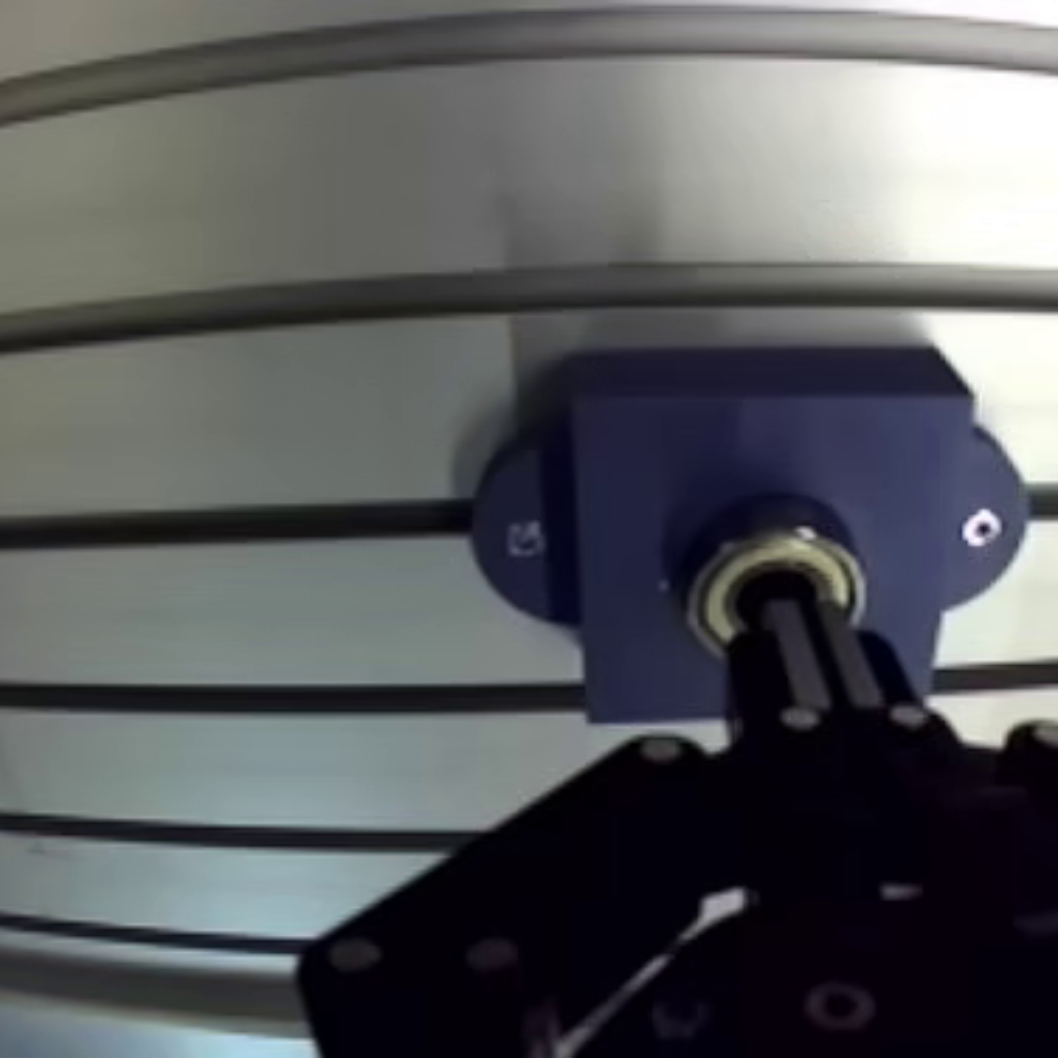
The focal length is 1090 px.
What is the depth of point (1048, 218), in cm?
19.7
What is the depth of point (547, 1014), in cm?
10.1
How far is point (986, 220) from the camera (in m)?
0.198
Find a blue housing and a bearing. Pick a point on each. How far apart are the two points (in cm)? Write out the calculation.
Blue housing: pixel (665, 462), depth: about 19.8 cm
Bearing: pixel (721, 597), depth: about 20.0 cm
Difference across the image: about 2.7 cm
Depth difference = 20.0 - 19.8 = 0.2 cm
Straight-line distance = sqrt(difference across the image^2 + depth difference^2) = sqrt(2.7^2 + 0.2^2) = 2.7 cm
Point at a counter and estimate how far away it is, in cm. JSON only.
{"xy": [133, 423], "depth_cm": 21.7}
